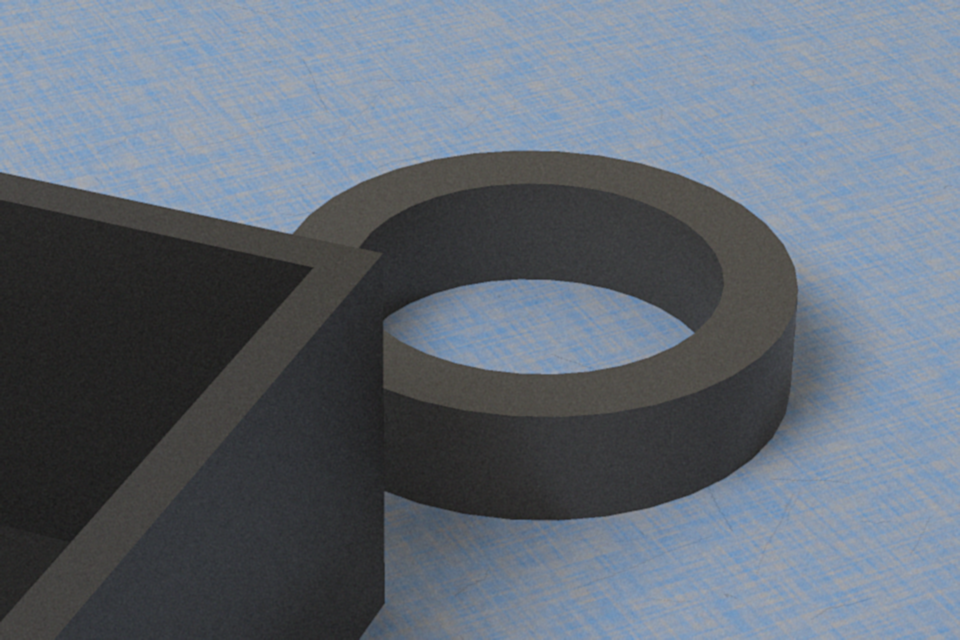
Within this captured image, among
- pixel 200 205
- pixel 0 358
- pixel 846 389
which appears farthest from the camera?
pixel 200 205

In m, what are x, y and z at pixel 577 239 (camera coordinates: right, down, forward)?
(0.021, -0.017, 0.646)

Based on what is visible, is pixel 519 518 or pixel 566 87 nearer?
pixel 519 518

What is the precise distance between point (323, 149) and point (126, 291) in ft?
0.59

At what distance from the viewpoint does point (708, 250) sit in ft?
2.03

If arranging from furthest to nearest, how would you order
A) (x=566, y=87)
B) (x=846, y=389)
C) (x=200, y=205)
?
1. (x=566, y=87)
2. (x=200, y=205)
3. (x=846, y=389)

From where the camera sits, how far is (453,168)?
0.65 m

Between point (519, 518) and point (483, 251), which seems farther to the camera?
point (483, 251)

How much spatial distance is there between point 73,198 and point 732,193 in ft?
0.67

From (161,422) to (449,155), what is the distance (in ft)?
0.59

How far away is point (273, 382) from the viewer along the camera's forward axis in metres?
0.48

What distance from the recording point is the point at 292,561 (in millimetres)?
502

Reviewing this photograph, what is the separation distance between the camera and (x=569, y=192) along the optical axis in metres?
0.64

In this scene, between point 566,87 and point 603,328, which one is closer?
point 603,328

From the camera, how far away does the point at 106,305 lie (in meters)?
0.53

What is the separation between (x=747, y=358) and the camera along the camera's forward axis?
581 mm

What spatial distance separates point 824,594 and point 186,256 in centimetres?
13.6

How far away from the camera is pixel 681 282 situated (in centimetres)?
63.4

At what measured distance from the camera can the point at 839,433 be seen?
0.60 meters

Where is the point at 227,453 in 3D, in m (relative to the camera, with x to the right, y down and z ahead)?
(-0.039, 0.021, 0.466)

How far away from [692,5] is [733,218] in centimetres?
15.6

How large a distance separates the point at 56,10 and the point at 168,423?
252mm

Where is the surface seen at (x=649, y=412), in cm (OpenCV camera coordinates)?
(3.2, 1.8, 56.7)
